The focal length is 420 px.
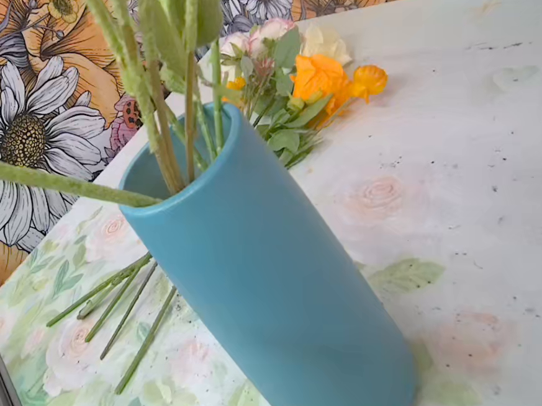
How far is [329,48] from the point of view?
0.58 meters

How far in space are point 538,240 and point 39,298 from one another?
0.58 m

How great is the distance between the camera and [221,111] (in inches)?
7.95

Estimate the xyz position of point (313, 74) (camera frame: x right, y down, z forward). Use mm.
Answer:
(45, -145, 530)

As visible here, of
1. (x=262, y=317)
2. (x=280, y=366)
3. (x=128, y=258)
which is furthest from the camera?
(x=128, y=258)

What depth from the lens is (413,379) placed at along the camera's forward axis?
29.5 cm

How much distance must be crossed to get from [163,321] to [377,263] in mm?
220

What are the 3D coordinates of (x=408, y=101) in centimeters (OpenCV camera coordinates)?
(13.8, -10.1, 49.5)

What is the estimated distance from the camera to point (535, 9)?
50.5 centimetres

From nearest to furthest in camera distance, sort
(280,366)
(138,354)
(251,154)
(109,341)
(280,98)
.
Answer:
(251,154)
(280,366)
(138,354)
(109,341)
(280,98)

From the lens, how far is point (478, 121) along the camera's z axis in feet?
1.42

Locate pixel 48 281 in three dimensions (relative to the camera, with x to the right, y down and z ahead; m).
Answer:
(-0.347, 0.116, 0.589)

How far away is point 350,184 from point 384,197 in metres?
0.04

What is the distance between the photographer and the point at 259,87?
592 millimetres

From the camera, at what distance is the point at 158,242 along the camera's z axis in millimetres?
179

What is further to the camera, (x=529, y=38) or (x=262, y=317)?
(x=529, y=38)

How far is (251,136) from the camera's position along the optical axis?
184 mm

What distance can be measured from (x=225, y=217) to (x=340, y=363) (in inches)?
4.44

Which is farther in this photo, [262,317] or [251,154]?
[262,317]

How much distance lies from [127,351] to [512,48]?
48.4 centimetres

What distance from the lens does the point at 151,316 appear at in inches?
17.52

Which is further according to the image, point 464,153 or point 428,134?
point 428,134

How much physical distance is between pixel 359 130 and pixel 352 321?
0.975 ft
